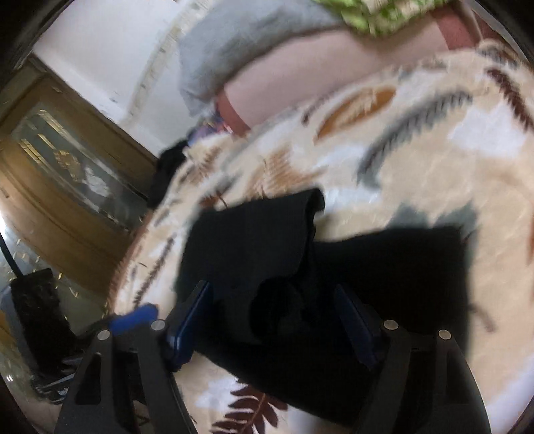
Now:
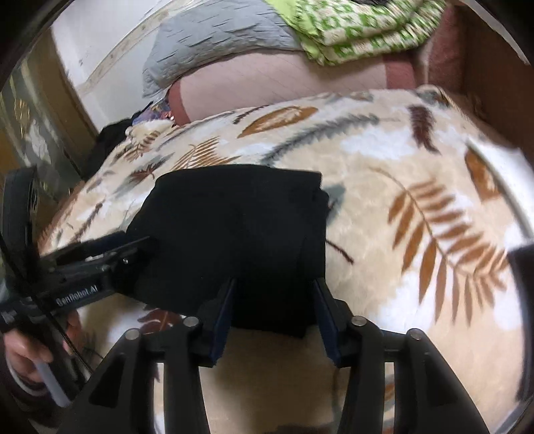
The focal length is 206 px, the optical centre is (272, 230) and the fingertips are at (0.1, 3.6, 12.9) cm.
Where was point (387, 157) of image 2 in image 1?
[508, 155]
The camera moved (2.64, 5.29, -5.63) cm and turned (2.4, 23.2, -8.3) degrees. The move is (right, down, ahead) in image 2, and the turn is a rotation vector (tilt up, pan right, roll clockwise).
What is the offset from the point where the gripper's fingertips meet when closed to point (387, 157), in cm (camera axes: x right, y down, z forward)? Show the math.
Match in image 1: (508, 155)
Lens distortion: large, but it mostly cancels out here
Without the rotation = (508, 155) rotated by (-2.4, -23.2, 8.3) degrees = (375, 204)
Parallax in y = 204 - 157 = 47 px
Pixels from centre = 204 - 230 = -26 px
Depth = (focal length × move down - pixels from centre × move ahead) / parallax = (206 × 5.29 - (-26) × (-5.63)) / 47 = (1089.74 - 146.38) / 47 = 943.36 / 47 = 20.1 cm
Right of the camera ≈ 13.4 cm
Down from the camera ≈ -8.4 cm
Offset = (right, down, depth) - fingertips = (13.4, -8.4, 20.1) - (0.1, 3.6, 12.9) = (13.3, -12.0, 7.2) cm
Would closing now pinch that exact spot? no
